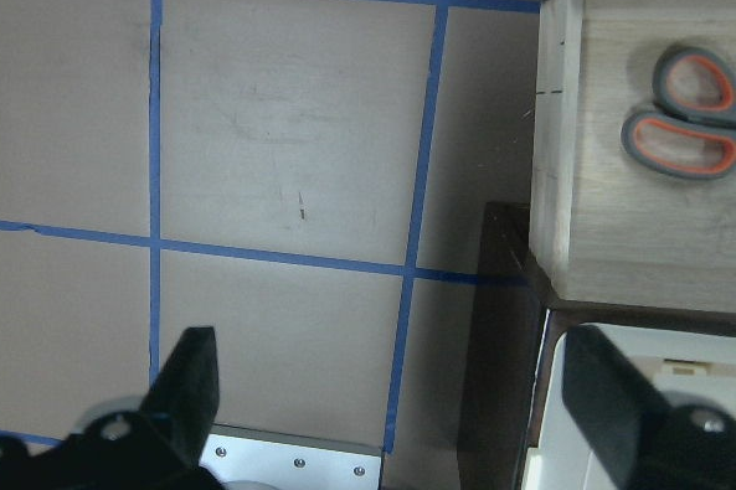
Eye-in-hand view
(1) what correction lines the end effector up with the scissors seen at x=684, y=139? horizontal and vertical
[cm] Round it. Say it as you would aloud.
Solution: right nineteen centimetres / up three centimetres
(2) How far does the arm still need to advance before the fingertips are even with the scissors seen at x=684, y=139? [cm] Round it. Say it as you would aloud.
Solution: twenty-two centimetres
